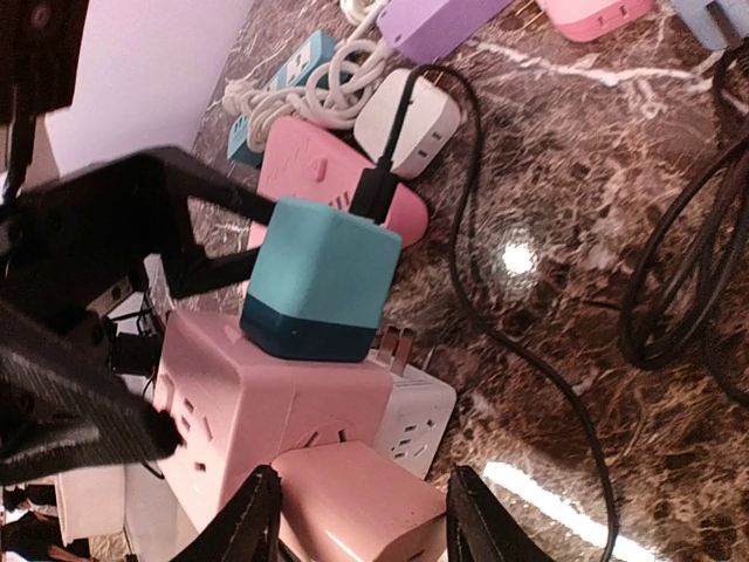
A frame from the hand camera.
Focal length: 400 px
If this image is rotated 90 degrees counterclockwise, would the purple strip seen at (451,18) end up above or below the gripper? Format: JSON

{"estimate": "above"}

Wiping the photo from its right edge toward its left edge, which gets reached sooner, the pink cube socket seen at (263,392) or the purple strip seen at (451,18)? Format: JSON

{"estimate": "the purple strip"}

A rope from the camera is just long enough to reach the teal plug seen at (322,279). Would it reach the flat pink power strip seen at (334,176) too? Format: JSON

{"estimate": "no"}

